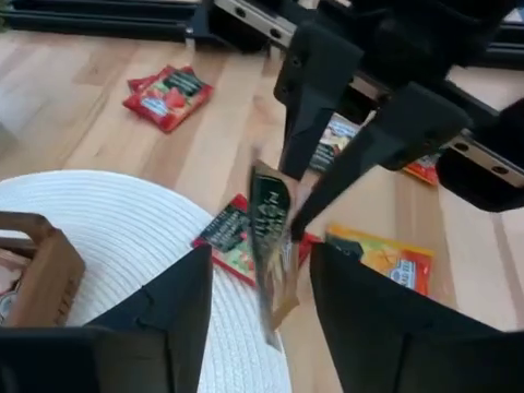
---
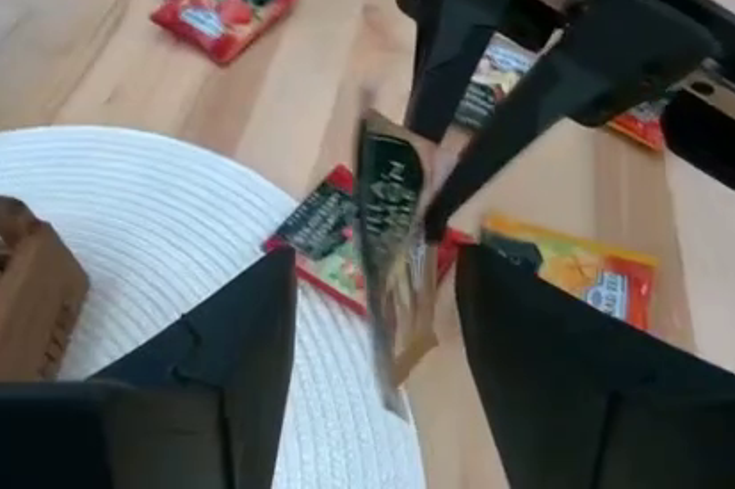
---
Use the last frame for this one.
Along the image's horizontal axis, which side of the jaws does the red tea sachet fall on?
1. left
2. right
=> 1
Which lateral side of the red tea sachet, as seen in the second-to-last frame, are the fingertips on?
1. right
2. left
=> 1
